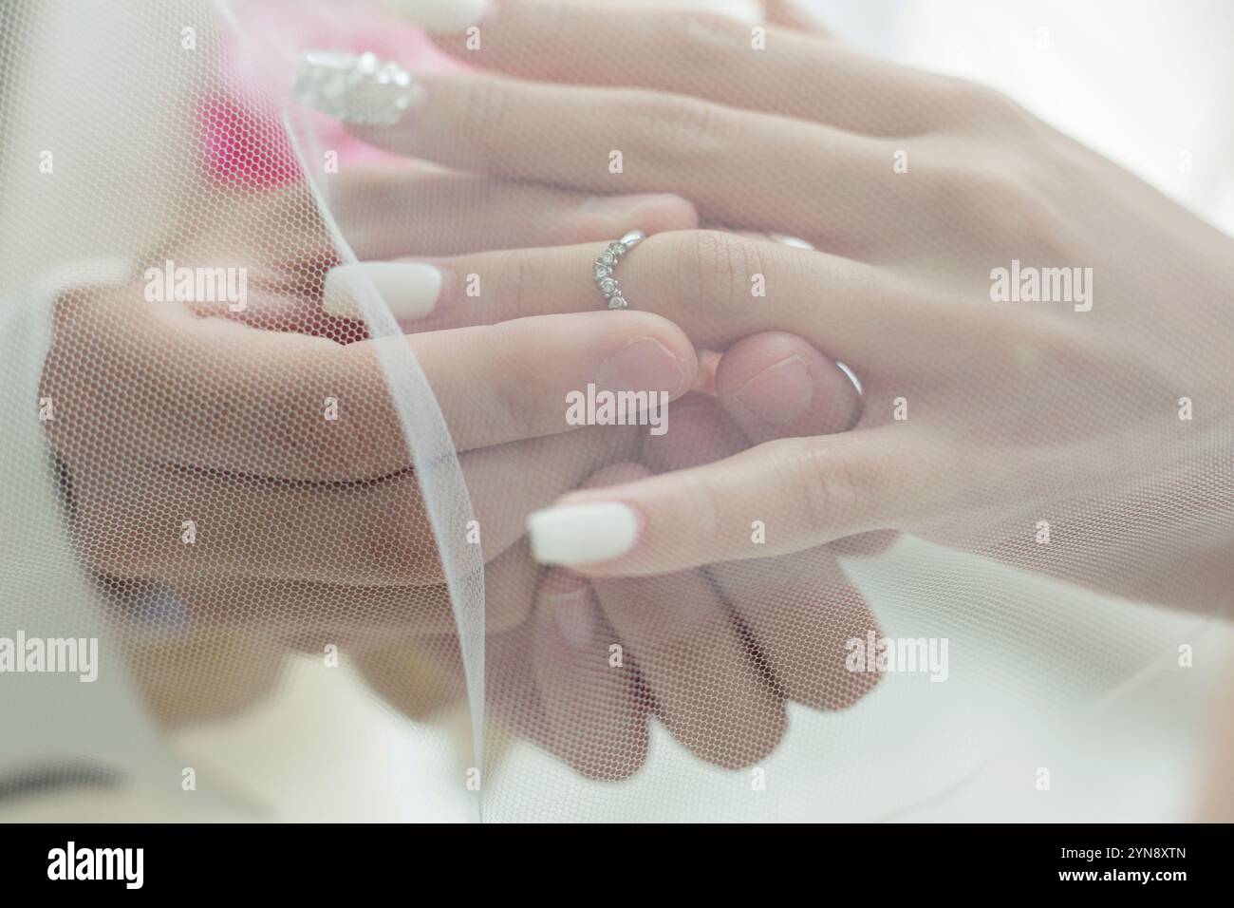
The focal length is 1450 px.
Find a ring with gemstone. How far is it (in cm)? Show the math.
Location: (609, 264)
Edge pixels: (608, 307), (629, 231)
Span in the image = √((629 − 608)² + (307 − 231)²) = 79 px
Real span ≈ 1.5 cm
Distance from the camera = focal length × real span / span in the image = 1450 × 1.5 / 79 = 27.5 cm
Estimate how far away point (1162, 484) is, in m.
0.287
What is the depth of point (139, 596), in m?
0.280
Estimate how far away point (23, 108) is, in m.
0.272
